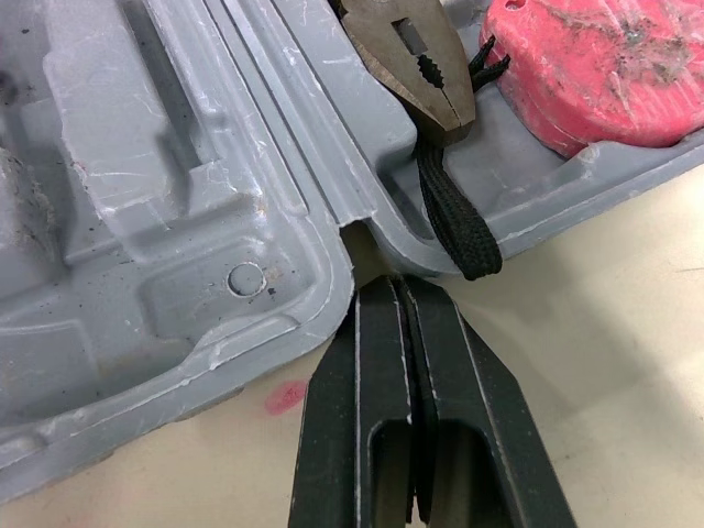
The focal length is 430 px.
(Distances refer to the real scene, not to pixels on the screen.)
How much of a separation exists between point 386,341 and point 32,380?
69mm

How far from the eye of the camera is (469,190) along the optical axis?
10.0 cm

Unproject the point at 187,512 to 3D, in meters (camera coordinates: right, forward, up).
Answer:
(-0.031, 0.082, -0.048)

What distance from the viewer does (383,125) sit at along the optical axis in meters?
0.10

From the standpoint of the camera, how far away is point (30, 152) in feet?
0.31

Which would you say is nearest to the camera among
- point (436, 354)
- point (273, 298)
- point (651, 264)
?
point (436, 354)

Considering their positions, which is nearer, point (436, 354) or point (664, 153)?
point (436, 354)

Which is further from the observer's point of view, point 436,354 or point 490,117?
point 490,117

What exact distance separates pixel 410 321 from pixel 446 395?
22 millimetres

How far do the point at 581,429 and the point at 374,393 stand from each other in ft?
0.21

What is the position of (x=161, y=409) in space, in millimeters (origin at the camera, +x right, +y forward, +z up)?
(-30, 67, -23)

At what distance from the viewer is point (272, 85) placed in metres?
0.10

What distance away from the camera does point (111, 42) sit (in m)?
0.10

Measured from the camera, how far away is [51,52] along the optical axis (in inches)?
3.70

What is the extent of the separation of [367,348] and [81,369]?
0.06m

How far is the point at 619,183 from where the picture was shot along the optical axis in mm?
91

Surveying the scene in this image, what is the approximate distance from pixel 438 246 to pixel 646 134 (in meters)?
0.06

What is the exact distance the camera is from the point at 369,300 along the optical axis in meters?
0.09

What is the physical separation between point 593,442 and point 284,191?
8.8cm

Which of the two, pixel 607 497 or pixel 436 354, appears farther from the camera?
pixel 607 497

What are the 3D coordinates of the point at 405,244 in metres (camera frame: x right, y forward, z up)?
(0.011, 0.083, 0.003)

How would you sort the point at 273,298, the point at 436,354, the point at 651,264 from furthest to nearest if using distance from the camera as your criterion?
the point at 651,264 > the point at 273,298 > the point at 436,354

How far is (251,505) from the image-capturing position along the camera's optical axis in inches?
3.28
